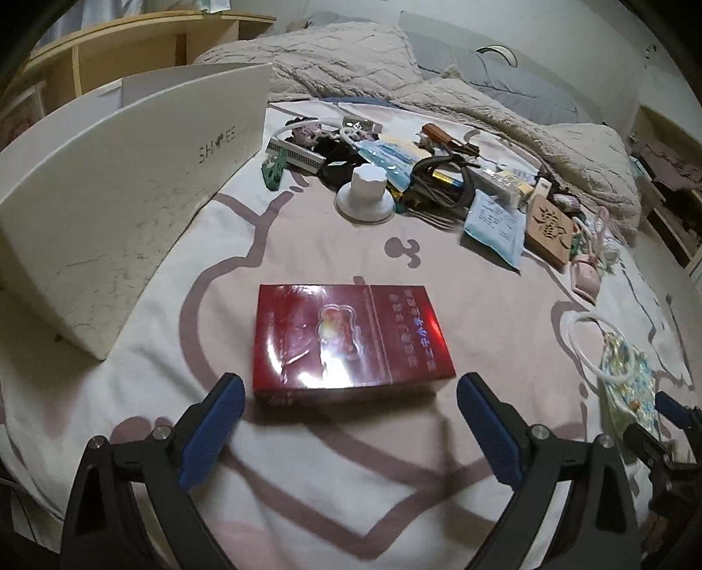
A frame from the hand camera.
Measured from the camera, the spot at pixel (352, 357) is 11.1 centimeters away.
In this image, the depth of the spot at pixel (386, 126) is roughly 39.8 centimeters.
The image puts the spot at pixel (408, 126) at a depth of 40.7 centimeters.
In the comparison between the spot at pixel (255, 145) and the spot at pixel (209, 210), the closer to the camera is the spot at pixel (209, 210).
Looking through the camera, the spot at pixel (540, 298) is about 18.8 centimeters away.
The spot at pixel (540, 298) and the spot at pixel (352, 357) are 18.1 centimeters apart.
Between the spot at pixel (386, 126) and the spot at pixel (209, 210), the distance is 35.6 centimeters.
